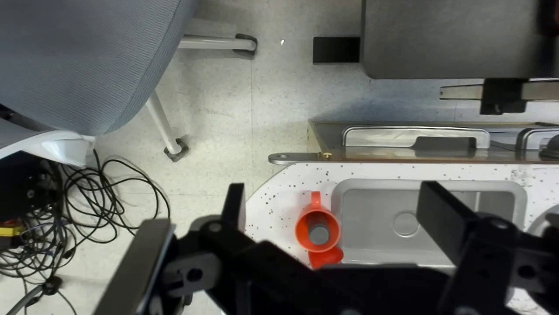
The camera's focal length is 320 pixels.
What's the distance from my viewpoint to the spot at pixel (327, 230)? 40 centimeters
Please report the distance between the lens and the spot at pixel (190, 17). 61 centimeters
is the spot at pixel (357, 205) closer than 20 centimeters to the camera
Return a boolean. False
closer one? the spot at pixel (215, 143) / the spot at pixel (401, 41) The spot at pixel (401, 41)
